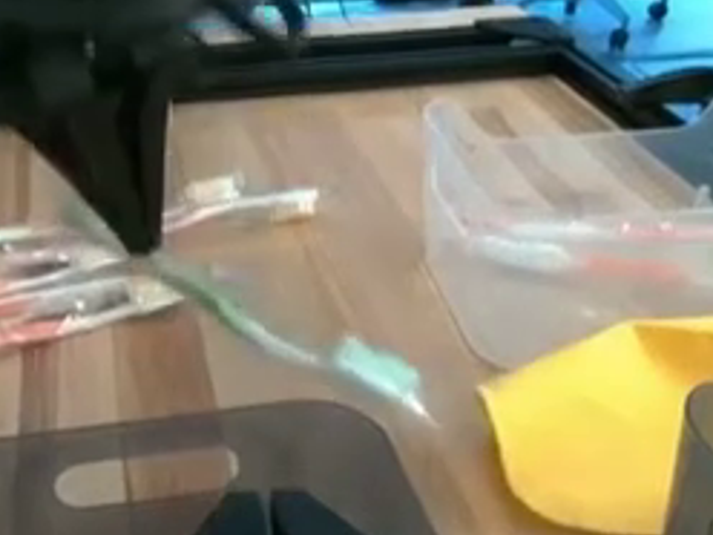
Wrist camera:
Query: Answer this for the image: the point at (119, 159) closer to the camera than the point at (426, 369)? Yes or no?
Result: yes
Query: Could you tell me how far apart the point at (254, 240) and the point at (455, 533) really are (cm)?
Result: 23.9
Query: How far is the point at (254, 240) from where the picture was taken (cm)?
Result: 53.7
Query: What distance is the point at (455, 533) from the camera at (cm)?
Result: 35.1
